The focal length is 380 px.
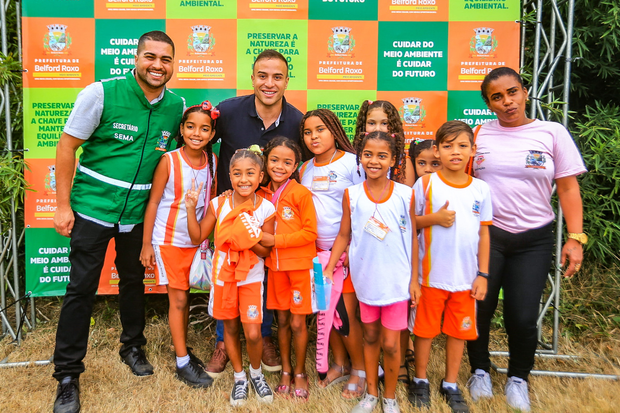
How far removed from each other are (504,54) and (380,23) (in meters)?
1.22

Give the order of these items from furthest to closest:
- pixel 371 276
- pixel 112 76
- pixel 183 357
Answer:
pixel 112 76 → pixel 183 357 → pixel 371 276

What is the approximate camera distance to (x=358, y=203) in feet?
8.00

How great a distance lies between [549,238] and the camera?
2617 millimetres

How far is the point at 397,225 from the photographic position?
238 cm

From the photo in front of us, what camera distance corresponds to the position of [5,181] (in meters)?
3.32

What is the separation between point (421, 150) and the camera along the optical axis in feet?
9.84

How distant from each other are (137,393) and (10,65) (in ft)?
10.1

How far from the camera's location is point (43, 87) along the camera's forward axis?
139 inches

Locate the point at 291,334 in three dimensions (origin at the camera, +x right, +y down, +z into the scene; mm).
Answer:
(-138, 951, 2811)

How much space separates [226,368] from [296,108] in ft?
7.71

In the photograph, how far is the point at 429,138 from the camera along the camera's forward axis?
146 inches

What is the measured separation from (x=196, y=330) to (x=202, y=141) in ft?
6.32

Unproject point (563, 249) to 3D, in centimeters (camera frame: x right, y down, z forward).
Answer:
(179, 30, 266)

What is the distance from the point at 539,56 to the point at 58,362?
504cm

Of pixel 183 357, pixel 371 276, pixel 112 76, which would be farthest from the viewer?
pixel 112 76

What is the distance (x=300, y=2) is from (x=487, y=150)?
2246 mm

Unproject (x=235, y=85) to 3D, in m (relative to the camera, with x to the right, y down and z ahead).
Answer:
(-0.72, -1.16, 3.62)

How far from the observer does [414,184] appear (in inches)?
106

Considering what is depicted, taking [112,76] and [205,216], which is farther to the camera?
[112,76]

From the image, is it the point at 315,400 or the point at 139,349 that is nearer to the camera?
the point at 315,400

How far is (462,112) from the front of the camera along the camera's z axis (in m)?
3.65
